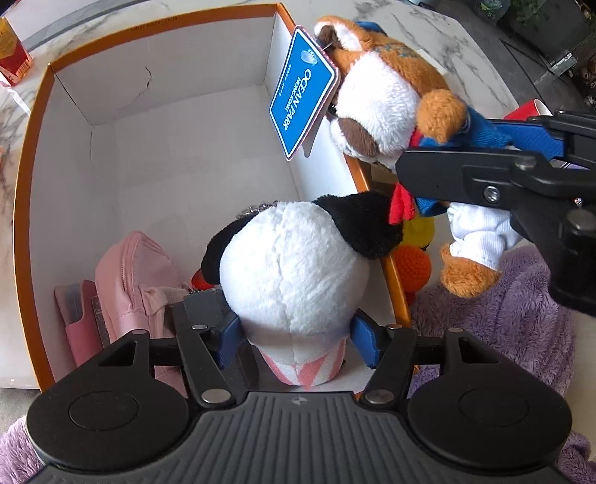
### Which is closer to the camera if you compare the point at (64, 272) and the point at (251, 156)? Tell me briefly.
Going with the point at (64, 272).

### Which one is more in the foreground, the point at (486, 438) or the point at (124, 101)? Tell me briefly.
Looks like the point at (486, 438).

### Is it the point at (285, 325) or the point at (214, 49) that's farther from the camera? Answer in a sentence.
My answer is the point at (214, 49).

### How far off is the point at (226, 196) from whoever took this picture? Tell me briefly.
Around 243 mm.

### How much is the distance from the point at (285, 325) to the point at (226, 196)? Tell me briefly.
Close to 161 mm.

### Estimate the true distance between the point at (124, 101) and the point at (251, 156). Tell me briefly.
About 152 mm.

